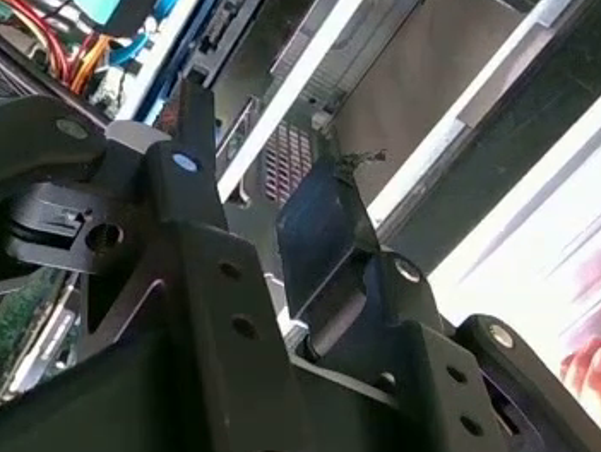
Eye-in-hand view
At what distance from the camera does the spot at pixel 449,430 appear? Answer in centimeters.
8.6 cm
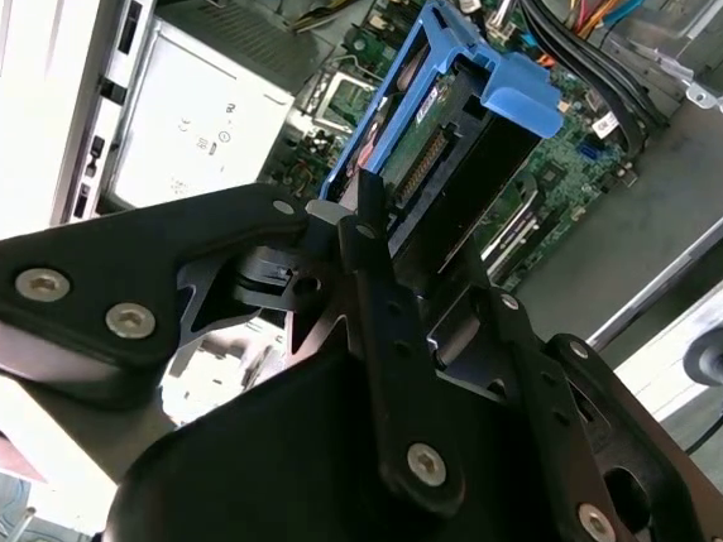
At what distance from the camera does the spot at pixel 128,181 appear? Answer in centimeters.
30.2 cm
